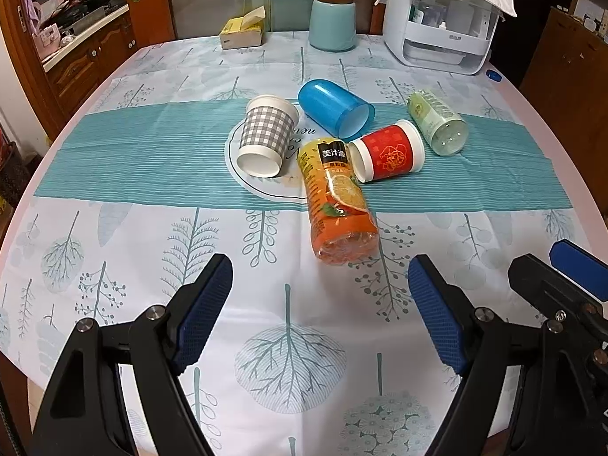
Give me the longest visible dimension of the blue cup seen at (332, 106). (in inches)
4.3 in

Tell me the distance from the viewpoint to the blue cup seen at (332, 106). (in inches)
13.9 in

